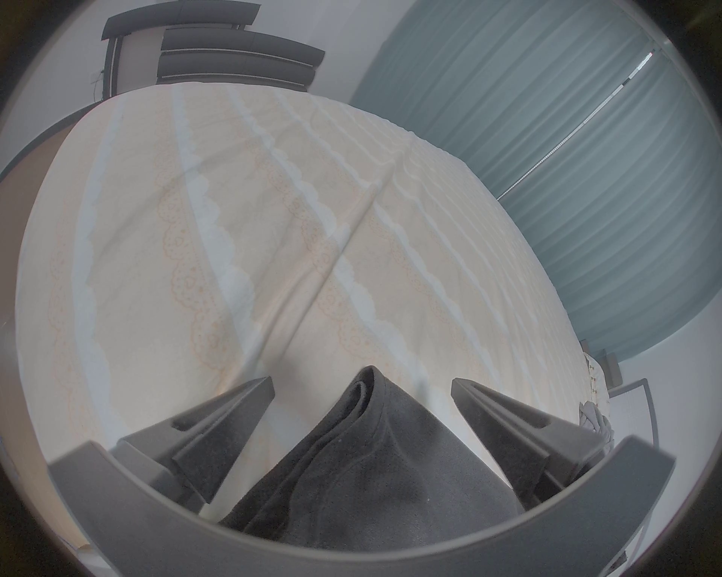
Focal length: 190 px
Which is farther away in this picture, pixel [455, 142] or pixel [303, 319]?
pixel [455, 142]
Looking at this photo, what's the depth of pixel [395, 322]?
12.5 cm
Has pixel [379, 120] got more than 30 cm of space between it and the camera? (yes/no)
yes
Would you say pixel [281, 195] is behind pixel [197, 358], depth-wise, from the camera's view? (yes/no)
yes
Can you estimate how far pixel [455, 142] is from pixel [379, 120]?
113.8 cm
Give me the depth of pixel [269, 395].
7.2 cm
